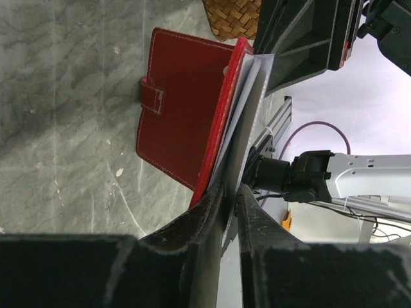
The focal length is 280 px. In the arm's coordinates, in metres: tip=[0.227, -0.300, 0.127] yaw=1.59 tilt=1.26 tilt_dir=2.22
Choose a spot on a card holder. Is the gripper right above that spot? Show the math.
Card holder: at (183, 116)
Going straight down, the gripper lands at: (78, 162)
Offset right in the image ≈ 0.050 m
Offset up in the image ≈ 0.029 m
Image right, in the arm's axes = (cos(yaw), sin(yaw)) = (cos(1.59), sin(1.59)) = (-0.019, 1.000)
Image up, in the arm's axes = (-sin(yaw), cos(yaw)) = (-1.000, -0.019)
Move = offset right * image right + offset up * image up = 0.050 * (-0.019, 1.000) + 0.029 * (-1.000, -0.019) = (-0.030, 0.049) m
Target = tip + move = (0.227, -0.300) + (-0.030, 0.049) = (0.197, -0.251) m
Length of the move = sqrt((-0.030)^2 + 0.049^2) = 0.057 m
Lined up (within 0.02 m)? 0.057 >= 0.02, so no
